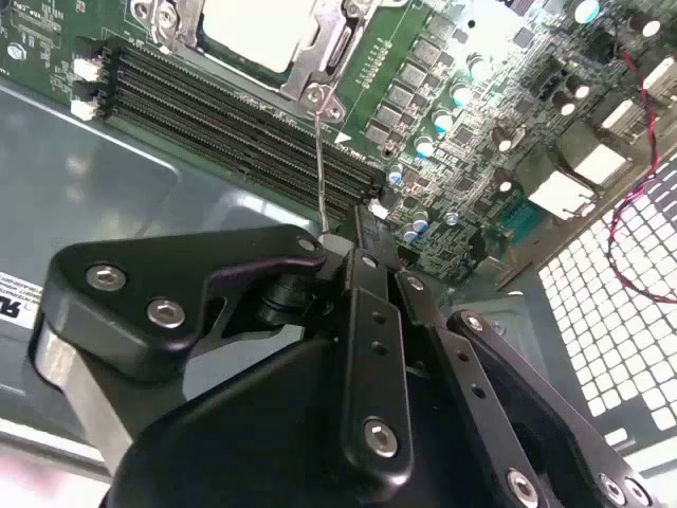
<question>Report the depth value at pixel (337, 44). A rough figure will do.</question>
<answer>About 0.18 metres.</answer>
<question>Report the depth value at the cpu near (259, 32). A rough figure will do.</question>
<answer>About 0.18 metres.</answer>
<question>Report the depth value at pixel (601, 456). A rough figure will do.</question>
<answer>About 0.08 metres.</answer>
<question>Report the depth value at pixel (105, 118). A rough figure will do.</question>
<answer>About 0.21 metres.</answer>
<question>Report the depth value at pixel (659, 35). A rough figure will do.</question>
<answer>About 0.17 metres.</answer>
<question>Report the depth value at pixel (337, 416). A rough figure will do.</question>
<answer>About 0.06 metres.</answer>
